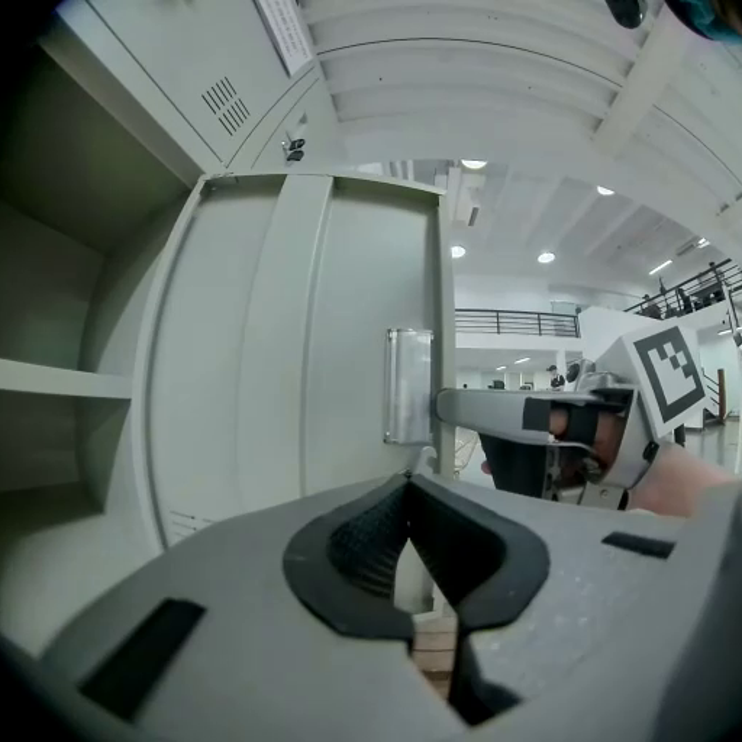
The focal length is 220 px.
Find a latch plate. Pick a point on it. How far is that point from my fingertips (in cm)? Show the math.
Where the fingertips would meet: at (418, 469), depth ≈ 11.0 cm
Latch plate: at (409, 383), depth ≈ 17.8 cm
Ahead = object depth - fingertip depth = 17.8 - 11.0 = 6.8 cm
Right of the fingertips ≈ -0.3 cm
Down from the fingertips ≈ -4.1 cm
Straight-line distance = sqrt(ahead^2 + right^2 + down^2) = sqrt(6.8^2 + (-0.3)^2 + (-4.1)^2) = 7.9 cm
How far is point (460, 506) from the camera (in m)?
0.07
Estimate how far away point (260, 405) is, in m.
0.14
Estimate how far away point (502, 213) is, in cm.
417.0
